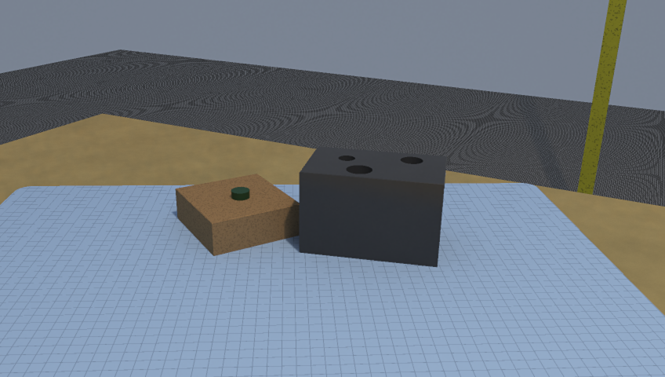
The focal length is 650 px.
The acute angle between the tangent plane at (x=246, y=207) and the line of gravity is 90 deg.
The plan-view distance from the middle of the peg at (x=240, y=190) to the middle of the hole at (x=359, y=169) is 4 in.
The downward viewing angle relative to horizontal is 21 deg.
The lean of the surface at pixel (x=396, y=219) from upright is 0 deg.
